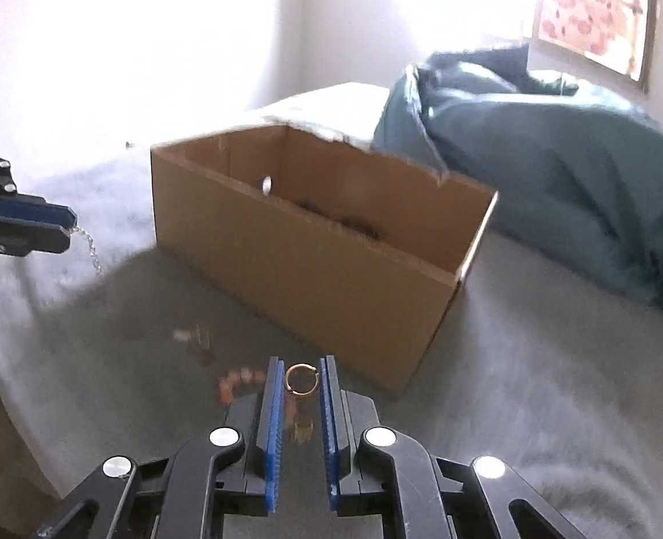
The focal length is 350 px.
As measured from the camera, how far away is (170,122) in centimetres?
143.9

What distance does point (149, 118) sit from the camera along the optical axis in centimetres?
132.6

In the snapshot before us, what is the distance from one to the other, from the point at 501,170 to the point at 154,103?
1.452 metres

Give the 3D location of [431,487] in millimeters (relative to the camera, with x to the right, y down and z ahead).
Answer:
(22, 45, 62)

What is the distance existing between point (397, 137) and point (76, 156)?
1242 mm

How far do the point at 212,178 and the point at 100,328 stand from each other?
0.160 meters

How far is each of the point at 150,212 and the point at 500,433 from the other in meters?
0.456

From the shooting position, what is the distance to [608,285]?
0.466m

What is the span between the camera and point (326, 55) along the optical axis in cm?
194.7

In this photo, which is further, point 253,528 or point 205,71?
point 205,71

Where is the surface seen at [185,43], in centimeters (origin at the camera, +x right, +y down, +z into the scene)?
(-65.5, -106.5, 129.5)

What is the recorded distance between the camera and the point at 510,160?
0.503 meters

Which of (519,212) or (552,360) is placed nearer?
(552,360)

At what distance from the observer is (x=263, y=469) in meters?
0.069

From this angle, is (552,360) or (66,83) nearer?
(552,360)

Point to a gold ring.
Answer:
(299, 380)

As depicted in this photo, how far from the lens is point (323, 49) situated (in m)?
1.934

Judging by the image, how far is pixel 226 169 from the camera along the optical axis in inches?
15.95
